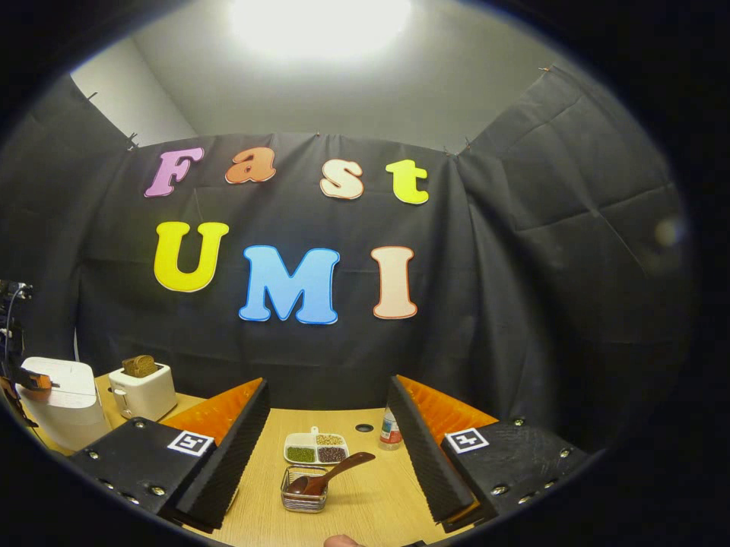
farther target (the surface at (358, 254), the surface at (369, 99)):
surface at (369, 99)
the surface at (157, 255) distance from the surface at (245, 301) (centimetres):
46.5
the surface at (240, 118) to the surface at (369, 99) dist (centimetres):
154.7
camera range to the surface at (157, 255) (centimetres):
72.8
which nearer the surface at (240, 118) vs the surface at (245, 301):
surface at (245, 301)
